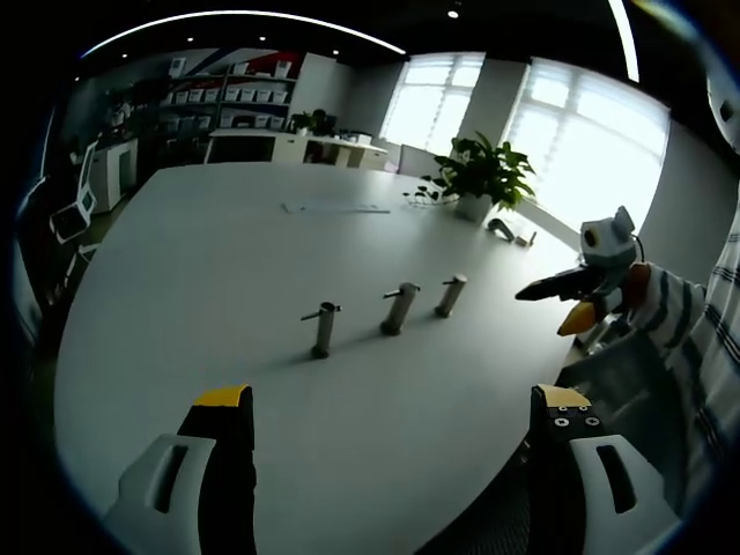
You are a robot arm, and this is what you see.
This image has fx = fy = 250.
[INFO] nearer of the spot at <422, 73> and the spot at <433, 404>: the spot at <433, 404>
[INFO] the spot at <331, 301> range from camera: 31 cm
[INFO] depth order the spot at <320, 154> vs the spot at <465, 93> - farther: the spot at <320, 154>
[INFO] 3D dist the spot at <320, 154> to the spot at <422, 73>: 219 cm
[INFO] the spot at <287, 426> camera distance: 16 cm
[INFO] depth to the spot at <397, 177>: 123 cm
